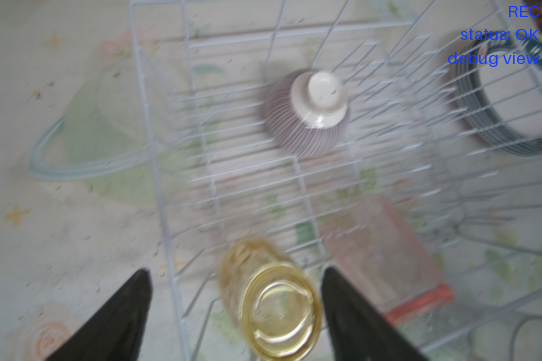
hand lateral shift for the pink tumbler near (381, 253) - right 12.9 centimeters
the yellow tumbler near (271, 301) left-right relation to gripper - right
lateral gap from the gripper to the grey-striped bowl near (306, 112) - right 8.0 centimeters
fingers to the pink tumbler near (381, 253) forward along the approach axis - 7.7 centimeters
